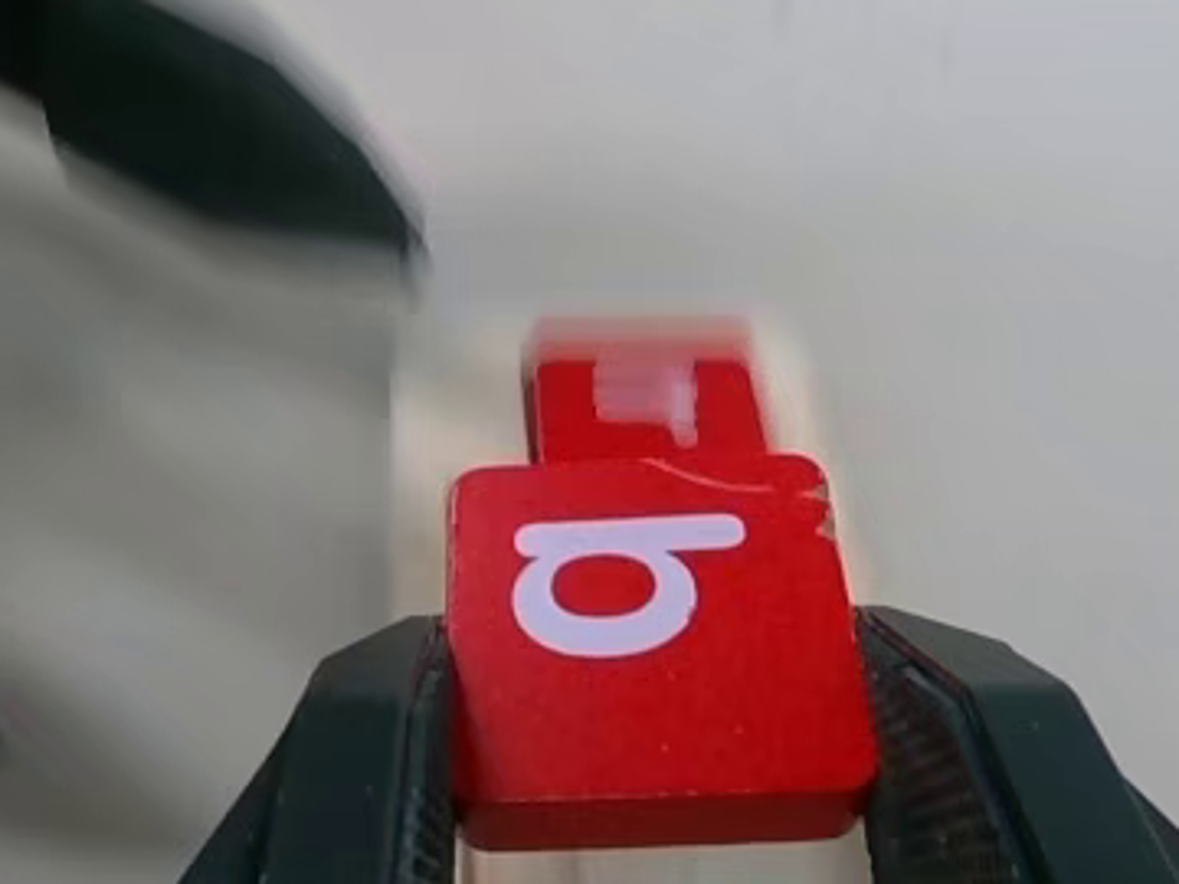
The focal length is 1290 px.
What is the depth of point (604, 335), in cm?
19.0
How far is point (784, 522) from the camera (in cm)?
10.0
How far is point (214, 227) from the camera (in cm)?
16.4
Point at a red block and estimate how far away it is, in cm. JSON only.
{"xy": [646, 607], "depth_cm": 9.6}
